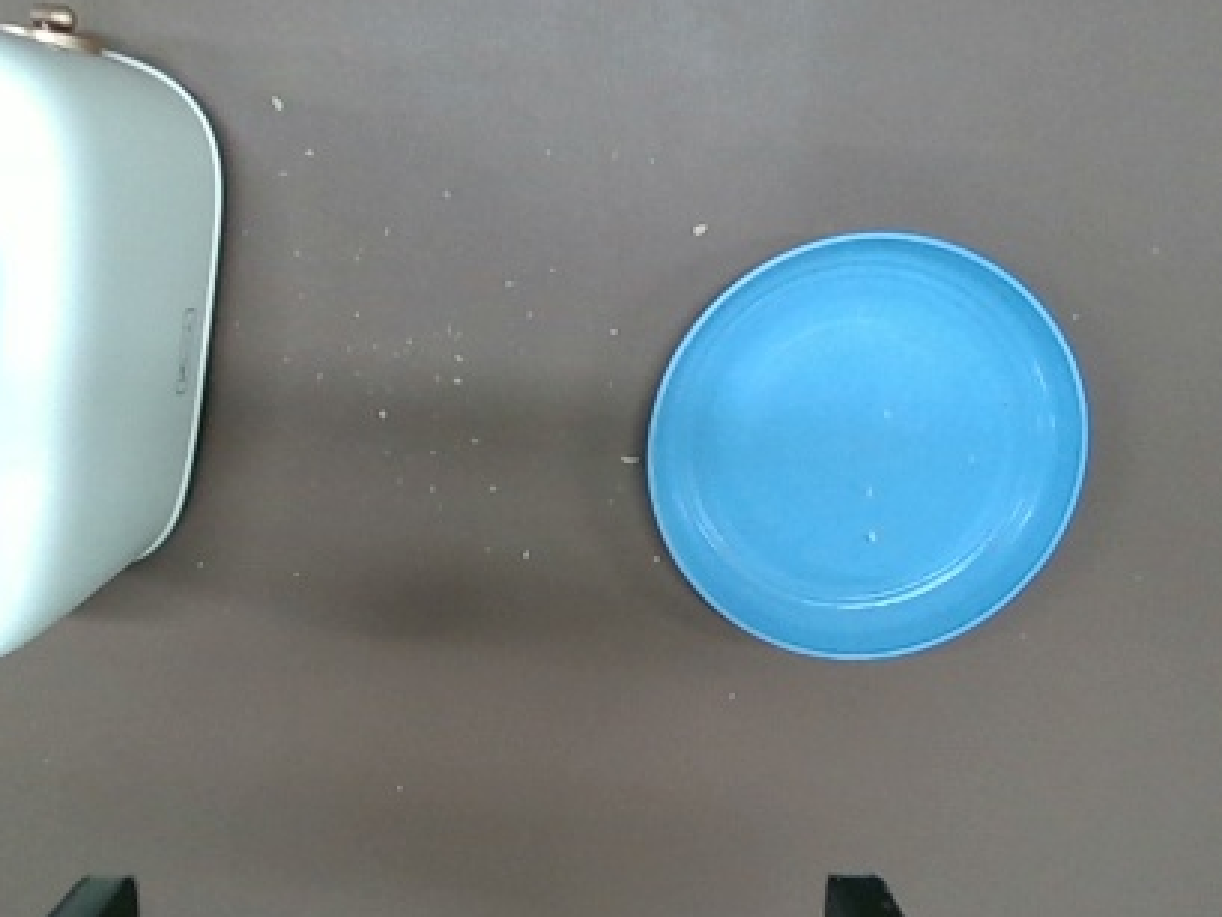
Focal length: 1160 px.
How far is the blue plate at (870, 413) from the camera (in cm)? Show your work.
Real size ≈ 19.8 cm
Edges: (649, 446), (1086, 446)
Size in the image = 1086 − 649 = 437 px
Depth = focal length × real size ÷ size in the image = 1160 × 19.8 ÷ 437 = 52.6 cm
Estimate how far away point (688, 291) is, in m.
0.529
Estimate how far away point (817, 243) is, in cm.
49.9
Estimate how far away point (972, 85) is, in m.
0.507
